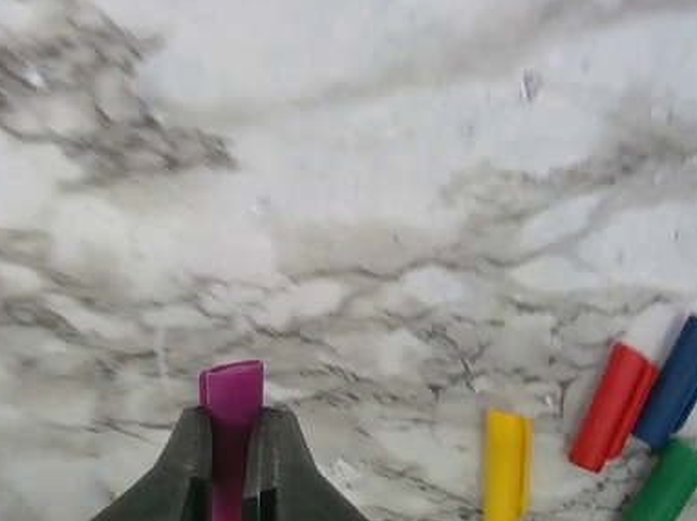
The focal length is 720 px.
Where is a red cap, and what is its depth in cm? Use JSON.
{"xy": [630, 375], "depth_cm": 22.2}
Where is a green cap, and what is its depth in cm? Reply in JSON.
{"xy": [679, 472], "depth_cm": 21.9}
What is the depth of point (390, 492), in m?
0.251
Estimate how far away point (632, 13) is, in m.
0.229
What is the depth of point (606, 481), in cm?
23.4
